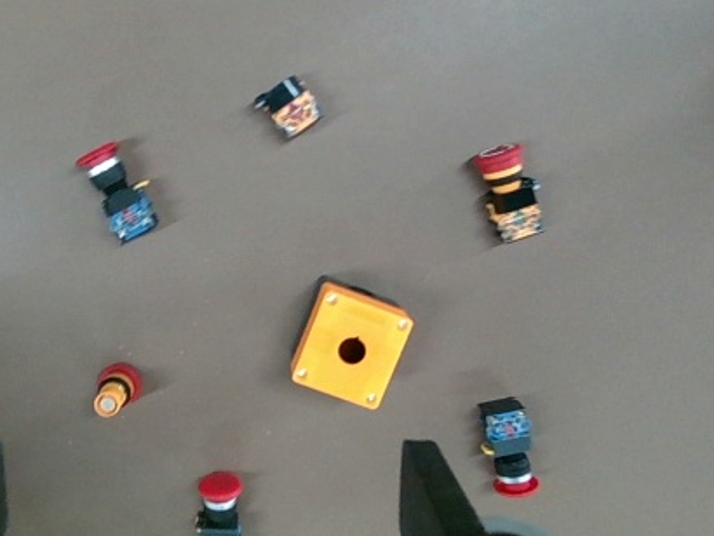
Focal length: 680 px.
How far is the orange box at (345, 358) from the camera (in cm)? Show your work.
Physical size ≈ 8.2 cm
Opposite edges: (333, 394), (369, 294)
Apparent size = √((369 - 333)² + (394 - 294)²) = 106 px
Depth = focal length × physical size / apparent size = 680 × 8.2 / 106 = 52.6 cm
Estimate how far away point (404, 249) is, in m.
0.570
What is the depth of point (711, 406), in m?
0.585
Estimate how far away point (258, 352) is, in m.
0.584
